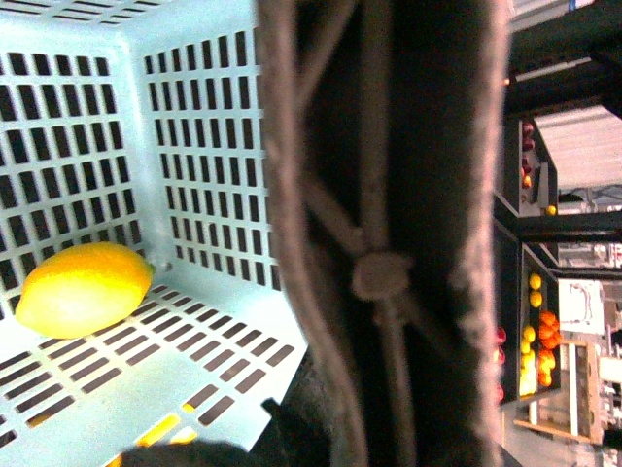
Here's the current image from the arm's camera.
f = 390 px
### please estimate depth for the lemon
0.252 m

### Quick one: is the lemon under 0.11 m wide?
Yes

